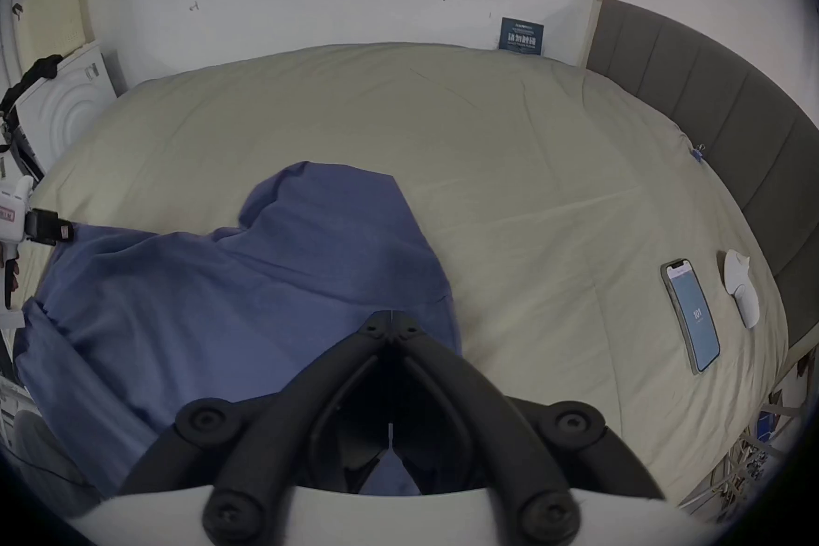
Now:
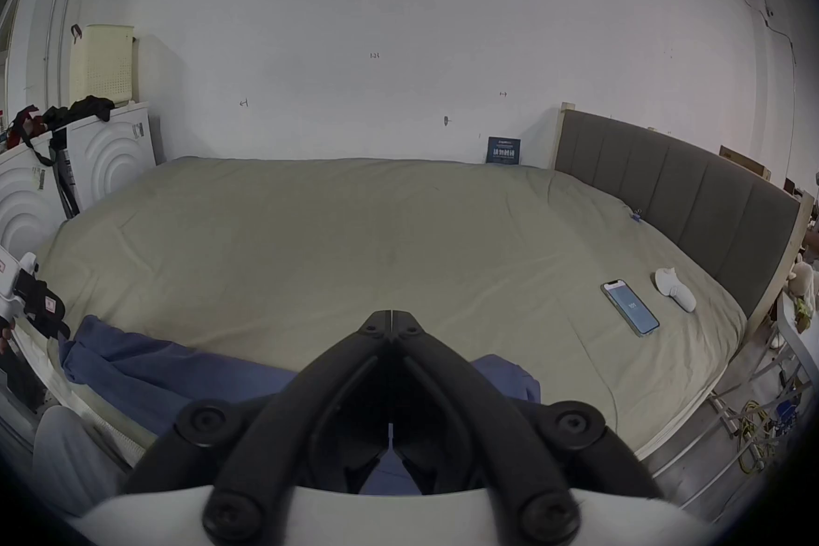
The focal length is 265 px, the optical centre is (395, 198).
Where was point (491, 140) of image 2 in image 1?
[505, 21]
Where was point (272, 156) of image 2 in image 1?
[232, 60]
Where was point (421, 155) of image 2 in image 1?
[412, 38]
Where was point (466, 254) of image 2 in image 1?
[445, 186]
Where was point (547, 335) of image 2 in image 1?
[568, 385]
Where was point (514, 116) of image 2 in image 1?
out of view
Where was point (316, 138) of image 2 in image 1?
[278, 29]
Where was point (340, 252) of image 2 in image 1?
[237, 184]
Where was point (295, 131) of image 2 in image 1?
[254, 25]
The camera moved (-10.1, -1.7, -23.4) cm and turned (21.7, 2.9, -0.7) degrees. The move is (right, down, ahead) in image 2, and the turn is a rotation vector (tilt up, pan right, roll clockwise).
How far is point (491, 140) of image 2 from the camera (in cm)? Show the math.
Same point in image 1: (505, 21)
Lens distortion: too large to triangulate
Estimated depth: about 119.4 cm
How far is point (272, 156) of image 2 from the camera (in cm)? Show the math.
Same point in image 1: (232, 60)
Lens distortion: too large to triangulate
Estimated depth: about 119.1 cm
